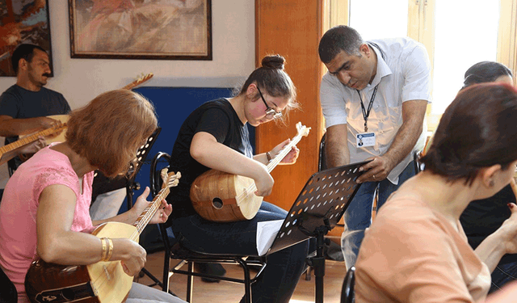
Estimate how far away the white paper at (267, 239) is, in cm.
206.1
